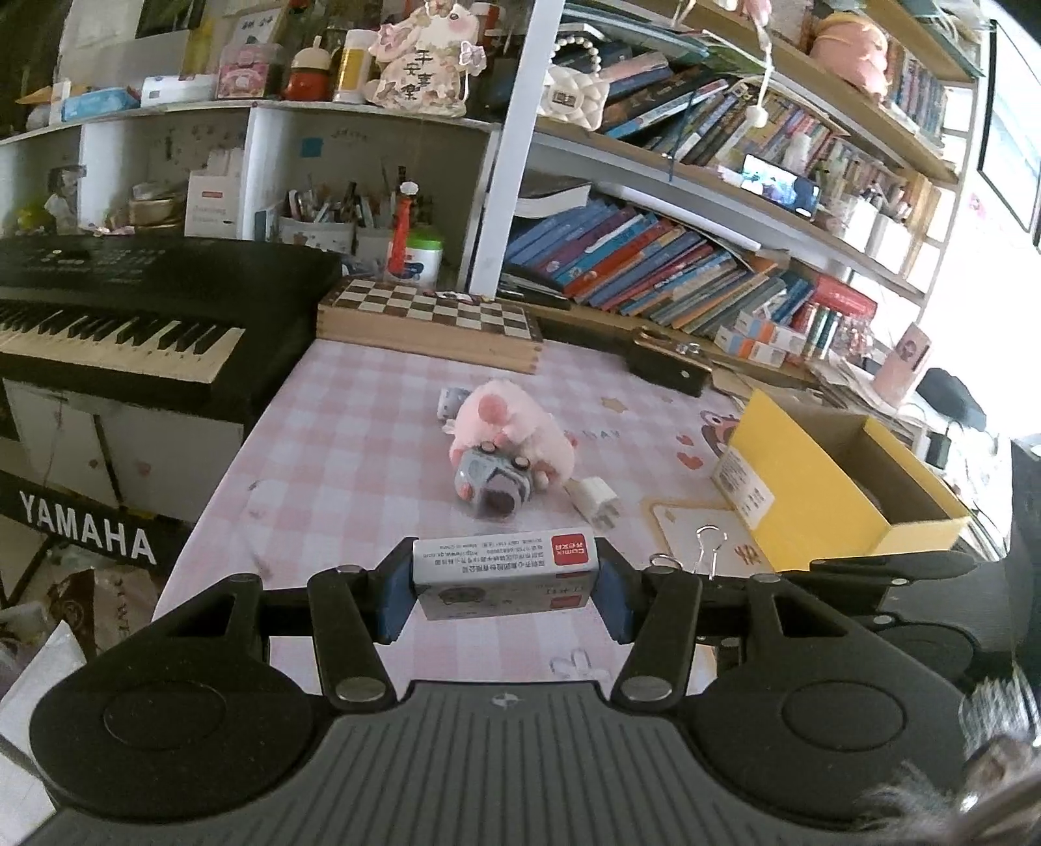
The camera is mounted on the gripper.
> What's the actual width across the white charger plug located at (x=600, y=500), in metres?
about 0.034 m
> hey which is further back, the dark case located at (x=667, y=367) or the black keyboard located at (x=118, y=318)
the dark case
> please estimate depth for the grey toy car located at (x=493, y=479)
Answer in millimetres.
about 373 mm
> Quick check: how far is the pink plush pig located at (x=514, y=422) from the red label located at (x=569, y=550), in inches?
about 10.3 in
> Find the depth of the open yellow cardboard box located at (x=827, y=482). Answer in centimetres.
about 35.5 cm
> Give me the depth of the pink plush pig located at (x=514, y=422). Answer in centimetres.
about 39.3 cm
